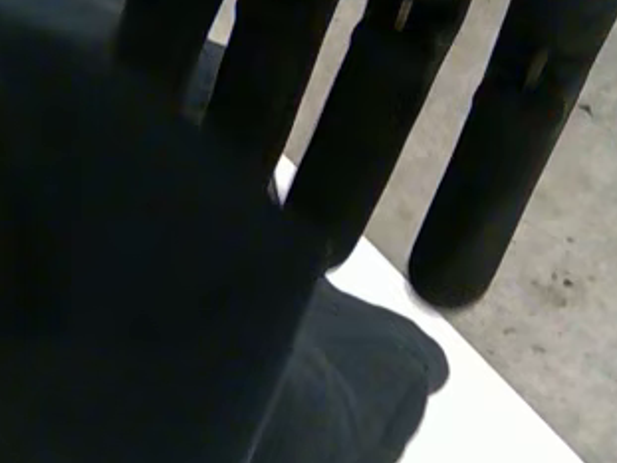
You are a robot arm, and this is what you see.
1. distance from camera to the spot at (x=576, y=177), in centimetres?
56.3 centimetres
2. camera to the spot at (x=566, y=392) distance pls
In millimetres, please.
559 millimetres
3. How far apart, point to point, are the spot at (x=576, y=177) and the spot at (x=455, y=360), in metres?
0.156 metres
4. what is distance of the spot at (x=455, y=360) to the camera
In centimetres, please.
50.5 centimetres
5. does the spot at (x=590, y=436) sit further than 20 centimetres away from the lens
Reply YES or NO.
YES
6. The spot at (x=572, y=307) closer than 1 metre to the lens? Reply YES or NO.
YES
